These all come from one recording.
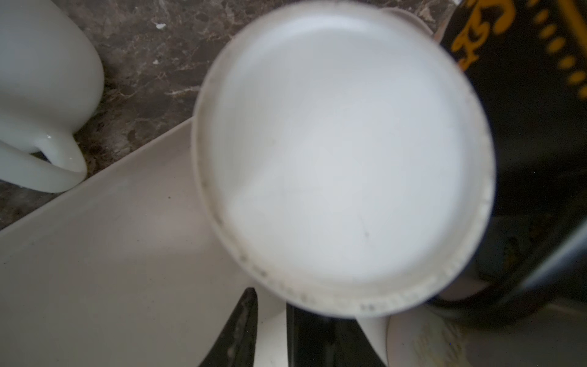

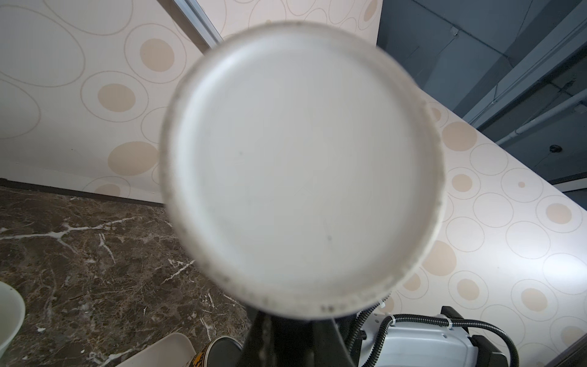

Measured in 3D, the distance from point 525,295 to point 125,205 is 1.13 meters.
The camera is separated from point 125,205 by 0.52 meters.
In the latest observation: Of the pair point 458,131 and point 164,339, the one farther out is point 458,131.
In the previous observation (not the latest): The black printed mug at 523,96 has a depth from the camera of 0.06 meters.
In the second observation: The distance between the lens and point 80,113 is 0.38 meters.
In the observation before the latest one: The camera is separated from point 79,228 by 0.13 meters.
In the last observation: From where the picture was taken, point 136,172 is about 0.54 meters away.
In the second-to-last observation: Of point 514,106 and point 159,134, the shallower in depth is point 514,106.
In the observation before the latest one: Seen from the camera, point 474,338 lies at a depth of 0.09 meters.
